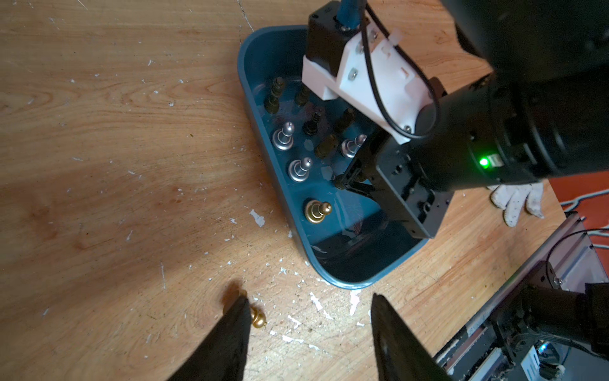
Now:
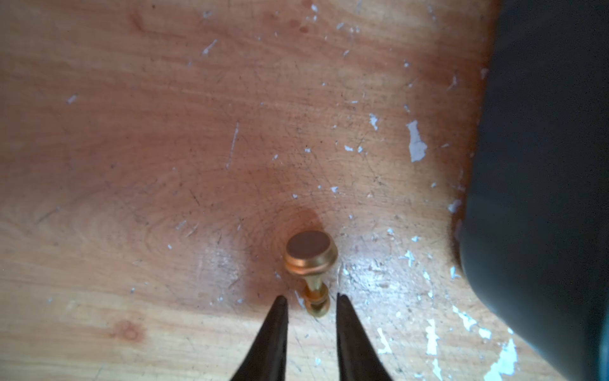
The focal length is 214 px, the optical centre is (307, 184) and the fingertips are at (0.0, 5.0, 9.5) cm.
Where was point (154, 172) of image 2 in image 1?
[119, 319]
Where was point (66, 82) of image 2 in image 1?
[39, 304]
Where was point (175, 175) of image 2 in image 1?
[134, 312]
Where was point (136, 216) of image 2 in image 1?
[116, 353]
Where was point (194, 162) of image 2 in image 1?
[143, 298]
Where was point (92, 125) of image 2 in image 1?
[66, 319]
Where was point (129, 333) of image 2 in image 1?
out of view
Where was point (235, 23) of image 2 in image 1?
[140, 217]
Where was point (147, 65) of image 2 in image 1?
[93, 264]
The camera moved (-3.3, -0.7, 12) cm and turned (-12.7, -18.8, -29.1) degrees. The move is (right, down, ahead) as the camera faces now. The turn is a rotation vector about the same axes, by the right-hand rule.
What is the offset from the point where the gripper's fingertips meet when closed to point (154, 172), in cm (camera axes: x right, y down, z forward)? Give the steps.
Match in image 1: (119, 319)
Lens distortion: small
Without the rotation = (119, 319) rotated by (12.7, 18.8, 29.1) degrees = (204, 178)
Parallax in x = 204 − 154 = 50 px
Pixels from centre = 204 − 307 = -103 px
Depth = (focal length × move right − pixels from centre × move ahead) / parallax = (214 × (-3.3) − (-103) × 12) / 50 = (-706.2 − (-1236)) / 50 = 529.8 / 50 = 10.6 cm
Right of the camera = (x − centre x) × depth / focal length = (154 − 307) × 10.6 / 214 = -7.6 cm
Down from the camera = (y − centre y) × depth / focal length = (172 − 184) × 10.6 / 214 = -0.6 cm
From the fingertips = (right, down, depth) − fingertips = (-7.6, -0.6, 10.6) − (0.0, 5.0, 9.5) = (-7.6, -5.6, 1.1) cm
Between the fingers? no
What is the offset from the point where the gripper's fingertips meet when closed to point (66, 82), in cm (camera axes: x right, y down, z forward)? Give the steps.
Match in image 1: (39, 304)
Lens distortion: small
Without the rotation = (39, 304) rotated by (12.7, 18.8, 29.1) degrees = (167, 140)
Parallax in x = 167 − 66 = 101 px
Pixels from centre = 167 − 307 = -140 px
Depth = (focal length × move right − pixels from centre × move ahead) / parallax = (214 × (-3.3) − (-140) × 12) / 101 = (-706.2 − (-1680)) / 101 = 973.8 / 101 = 9.6 cm
Right of the camera ≈ -10.9 cm
Down from the camera ≈ -4.3 cm
From the fingertips = (right, down, depth) − fingertips = (-10.9, -4.3, 9.6) − (0.0, 5.0, 9.5) = (-10.9, -9.3, 0.1) cm
Between the fingers? no
